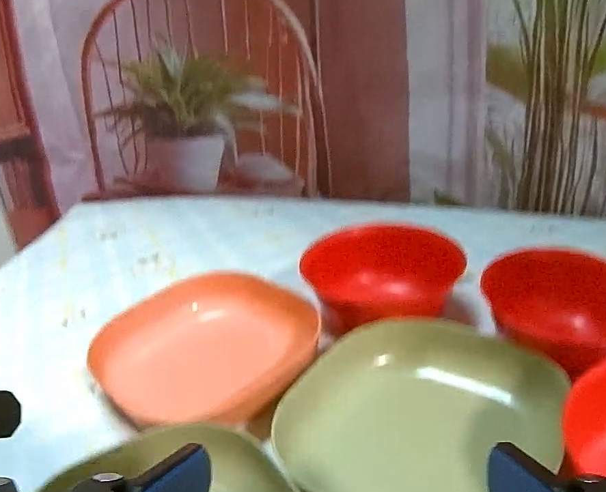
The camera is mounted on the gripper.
The point at <305, 327> and the point at <515, 243>: which of them is farther from the lens?
point at <515, 243>
What distance separates the point at <432, 80> from the camera? I need it in meters. Number only.
0.590
How far away does the point at <170, 379> sit from the point where this was shot? I need it in meters. Number only.
0.334
Give the range difference of the point at <132, 61> relative to the point at <452, 407>. I need it in meters. Number only.
0.438
Need depth of the point at <124, 160> from the camera. I need it in meters. Number only.
0.812
